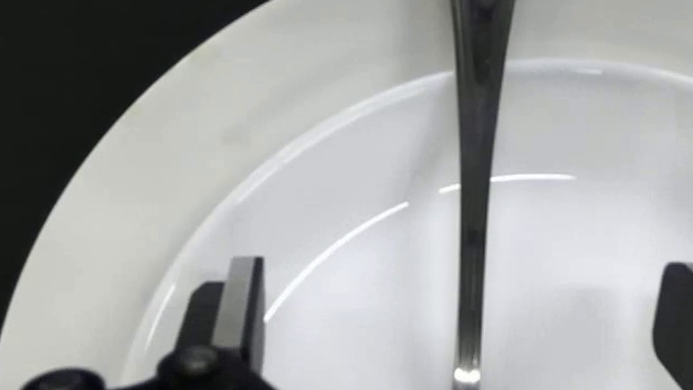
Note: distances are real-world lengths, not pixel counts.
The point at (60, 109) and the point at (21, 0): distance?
27 mm
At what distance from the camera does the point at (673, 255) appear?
177 mm
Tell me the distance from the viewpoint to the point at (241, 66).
160 mm
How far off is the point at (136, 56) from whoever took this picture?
179 mm
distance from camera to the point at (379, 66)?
164 mm
